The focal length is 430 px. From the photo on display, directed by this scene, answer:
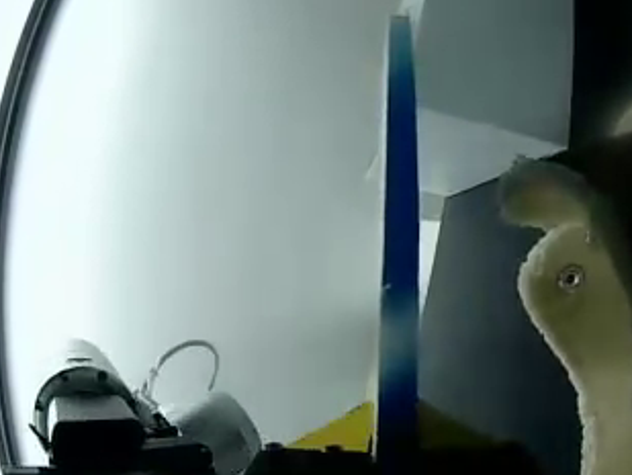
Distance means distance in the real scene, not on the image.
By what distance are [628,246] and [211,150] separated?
161.9 centimetres

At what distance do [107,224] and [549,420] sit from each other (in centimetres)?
173.1

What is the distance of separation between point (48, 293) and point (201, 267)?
31.58 inches

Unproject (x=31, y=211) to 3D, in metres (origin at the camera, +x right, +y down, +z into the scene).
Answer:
(-1.315, -0.125, 1.657)

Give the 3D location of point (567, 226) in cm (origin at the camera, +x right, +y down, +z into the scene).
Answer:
(7.8, -0.4, 11.9)

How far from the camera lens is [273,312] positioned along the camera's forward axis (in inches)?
63.35

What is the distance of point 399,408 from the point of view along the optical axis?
0.08 m

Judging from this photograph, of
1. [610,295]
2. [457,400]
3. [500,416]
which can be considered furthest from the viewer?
[457,400]

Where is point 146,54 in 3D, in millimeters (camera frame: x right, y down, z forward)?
(-735, -750, 1589)

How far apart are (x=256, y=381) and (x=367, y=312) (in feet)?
1.70

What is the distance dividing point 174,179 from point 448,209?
1.23 meters

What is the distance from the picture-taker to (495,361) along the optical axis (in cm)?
37.6

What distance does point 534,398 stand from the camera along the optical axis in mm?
286

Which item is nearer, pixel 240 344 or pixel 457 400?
pixel 457 400

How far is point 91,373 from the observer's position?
1.005 ft

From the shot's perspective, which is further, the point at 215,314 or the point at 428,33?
the point at 215,314

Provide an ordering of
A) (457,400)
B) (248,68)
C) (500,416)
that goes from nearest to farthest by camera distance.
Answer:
(500,416), (457,400), (248,68)

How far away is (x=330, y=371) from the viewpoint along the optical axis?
160.9 cm

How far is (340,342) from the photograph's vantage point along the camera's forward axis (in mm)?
1603

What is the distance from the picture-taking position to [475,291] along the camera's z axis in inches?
18.62

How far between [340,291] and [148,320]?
79.2cm

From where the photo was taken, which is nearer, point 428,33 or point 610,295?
point 610,295

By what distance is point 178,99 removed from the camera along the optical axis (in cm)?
158.8
